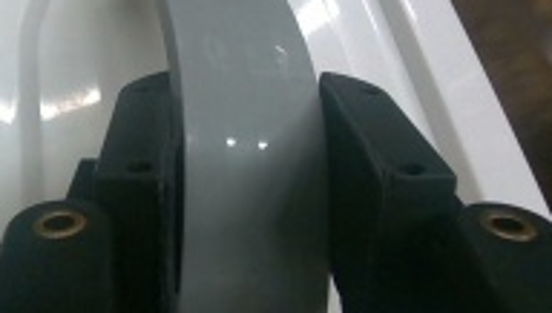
depth check: the spot at [231, 139] vs the spot at [96, 58], which is farther
Return JSON.

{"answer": "spot at [96, 58]"}

depth check: the spot at [352, 38] vs the spot at [153, 216], which is farther
Return JSON.

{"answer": "spot at [352, 38]"}

How far off is the spot at [372, 104] from whoever took this picture in millimetres? Return JSON.

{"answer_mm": 96}

Where along the depth axis is the spot at [366, 162], counting from the camera in millimetres? Return JSON.

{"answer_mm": 82}

What's the z-distance of the spot at [139, 228] from the camera in millimetres? Return JSON.

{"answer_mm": 77}

